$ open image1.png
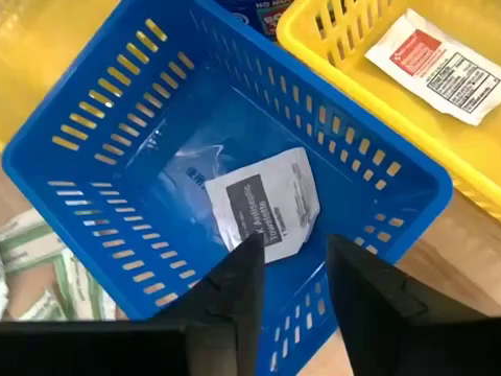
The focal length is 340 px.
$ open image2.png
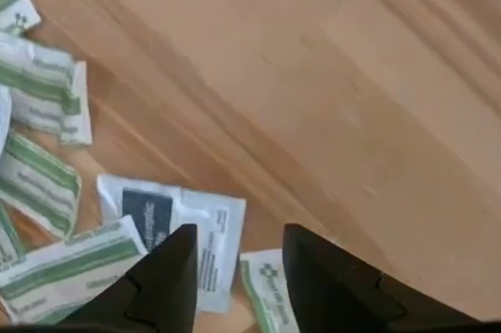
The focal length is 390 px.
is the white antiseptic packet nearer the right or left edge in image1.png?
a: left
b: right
b
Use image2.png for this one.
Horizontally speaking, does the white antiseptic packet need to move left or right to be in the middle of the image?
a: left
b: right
b
